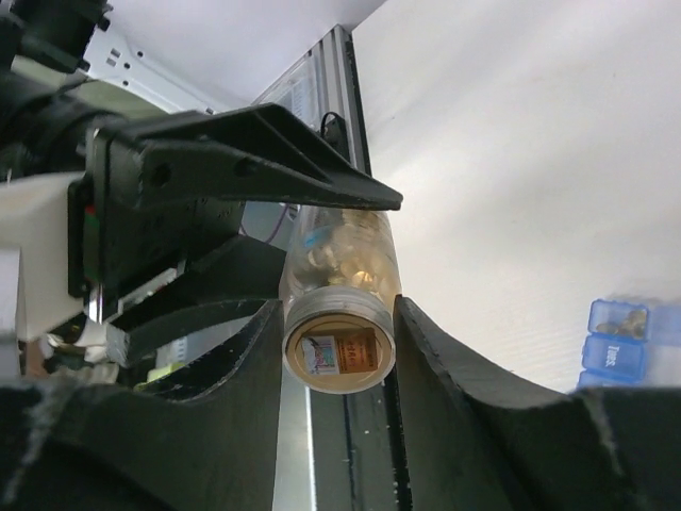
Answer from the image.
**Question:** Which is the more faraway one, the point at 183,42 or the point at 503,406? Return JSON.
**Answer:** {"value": "point at 183,42"}

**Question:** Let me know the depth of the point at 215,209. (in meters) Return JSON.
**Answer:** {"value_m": 0.201}

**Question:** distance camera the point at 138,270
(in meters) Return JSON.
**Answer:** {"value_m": 0.167}

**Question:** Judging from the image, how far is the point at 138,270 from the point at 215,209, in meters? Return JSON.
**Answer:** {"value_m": 0.049}

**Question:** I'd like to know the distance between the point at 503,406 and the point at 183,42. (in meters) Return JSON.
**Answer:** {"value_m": 0.875}

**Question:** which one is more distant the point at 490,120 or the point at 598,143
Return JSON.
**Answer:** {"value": "point at 490,120"}

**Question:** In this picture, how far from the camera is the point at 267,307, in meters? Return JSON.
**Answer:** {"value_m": 0.129}

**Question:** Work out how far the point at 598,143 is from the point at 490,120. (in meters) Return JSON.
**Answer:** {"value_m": 0.124}

